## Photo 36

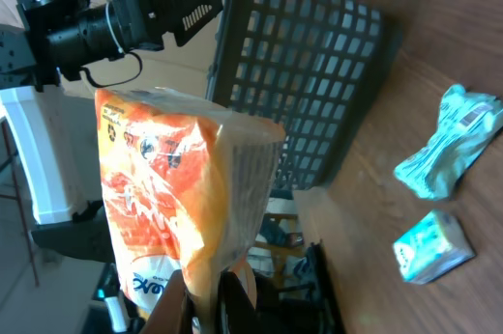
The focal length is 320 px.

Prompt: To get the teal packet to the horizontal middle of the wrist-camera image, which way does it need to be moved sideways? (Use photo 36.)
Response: Left

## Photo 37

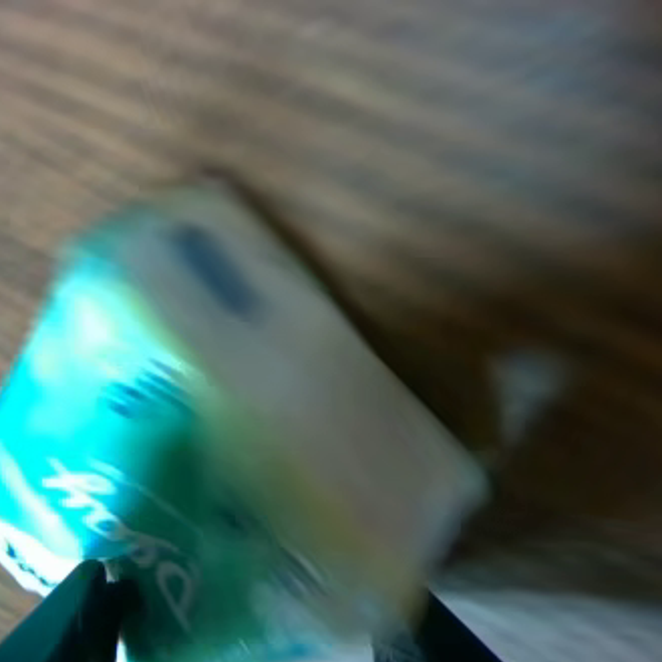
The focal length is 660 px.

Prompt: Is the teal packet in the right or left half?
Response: Left

